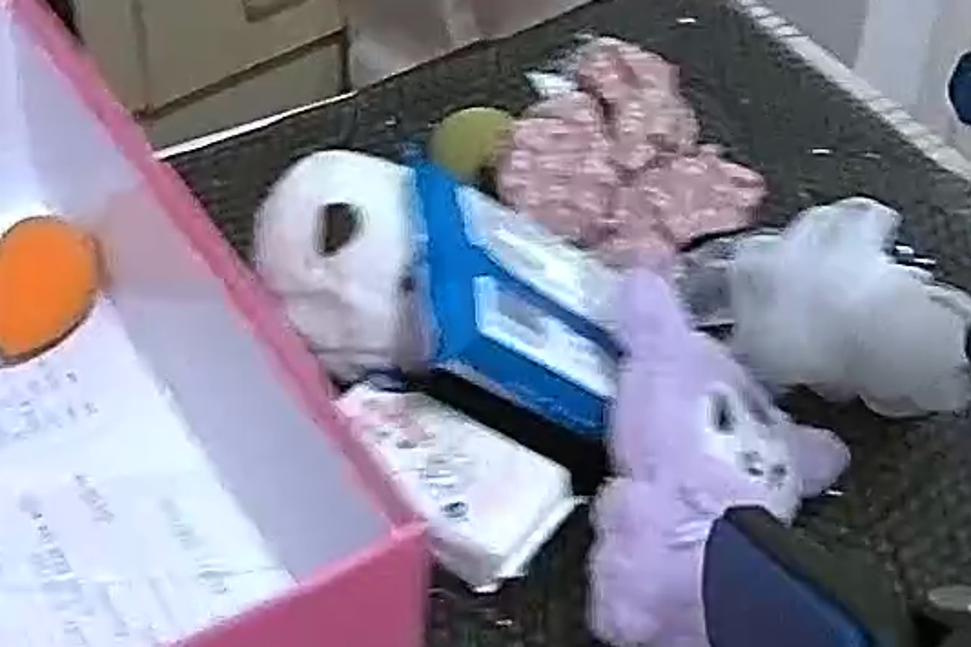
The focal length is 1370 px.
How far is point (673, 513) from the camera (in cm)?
36.8
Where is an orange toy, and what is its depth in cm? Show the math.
Position in the image: (44, 279)
Opposite edges: (44, 215), (44, 352)
Apparent size = 352 - 215 = 137 px
Real size ≈ 4.8 cm
Depth = focal length × real size / apparent size = 1370 × 4.8 / 137 = 48.0 cm
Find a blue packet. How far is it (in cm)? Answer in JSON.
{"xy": [523, 316], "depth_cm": 40.6}
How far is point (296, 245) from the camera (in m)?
0.440
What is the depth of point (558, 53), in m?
0.604
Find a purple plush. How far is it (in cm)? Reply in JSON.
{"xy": [687, 471], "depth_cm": 37.4}
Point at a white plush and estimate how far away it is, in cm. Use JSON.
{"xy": [341, 252], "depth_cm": 43.1}
